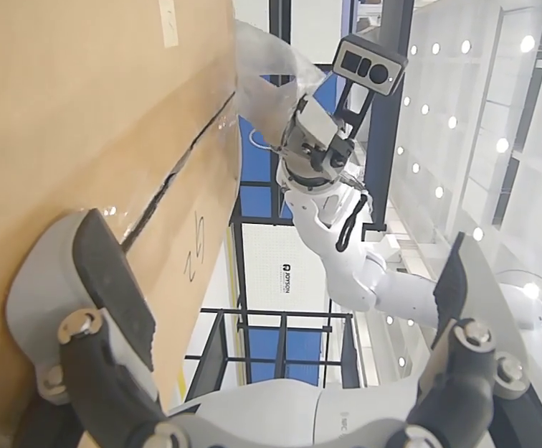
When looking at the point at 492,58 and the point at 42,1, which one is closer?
the point at 42,1

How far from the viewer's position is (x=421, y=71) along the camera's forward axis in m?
5.689

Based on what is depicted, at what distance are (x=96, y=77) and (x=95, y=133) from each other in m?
0.020

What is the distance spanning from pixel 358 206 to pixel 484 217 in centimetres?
571.3

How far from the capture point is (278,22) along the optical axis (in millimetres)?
893

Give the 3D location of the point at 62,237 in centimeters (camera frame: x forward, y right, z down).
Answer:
(9.4, -5.6, 0.4)

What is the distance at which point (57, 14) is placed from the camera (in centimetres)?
10.0

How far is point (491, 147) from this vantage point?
15.855 feet

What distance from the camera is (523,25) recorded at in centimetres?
410.6

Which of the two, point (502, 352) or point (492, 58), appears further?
point (492, 58)

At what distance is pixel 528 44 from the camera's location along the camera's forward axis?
408.8cm

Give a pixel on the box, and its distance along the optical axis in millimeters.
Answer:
(31,86), 93 millimeters

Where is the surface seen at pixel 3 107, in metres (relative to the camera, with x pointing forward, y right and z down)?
(0.084, -0.065, -0.028)

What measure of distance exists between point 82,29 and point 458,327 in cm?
14.3

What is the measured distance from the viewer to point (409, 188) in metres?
6.362

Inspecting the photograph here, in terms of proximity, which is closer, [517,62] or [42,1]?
[42,1]

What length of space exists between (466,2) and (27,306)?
6.552 meters

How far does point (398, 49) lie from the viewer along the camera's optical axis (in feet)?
2.864
